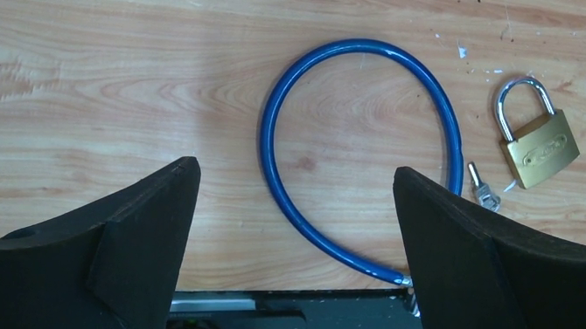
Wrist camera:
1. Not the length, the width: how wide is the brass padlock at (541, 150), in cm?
6.3
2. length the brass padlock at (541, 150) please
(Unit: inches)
3.9
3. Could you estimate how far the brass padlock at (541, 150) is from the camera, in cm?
34.8
